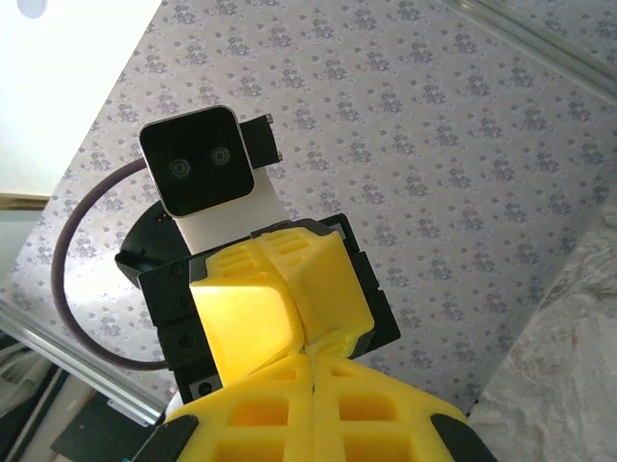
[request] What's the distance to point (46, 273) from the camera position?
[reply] 78.1 cm
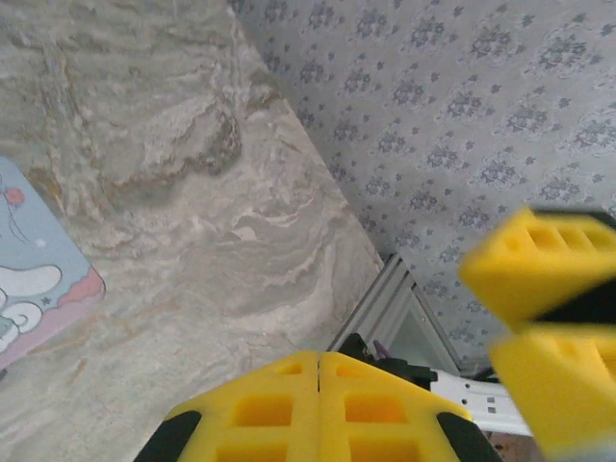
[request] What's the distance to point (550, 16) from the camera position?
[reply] 45.6 cm
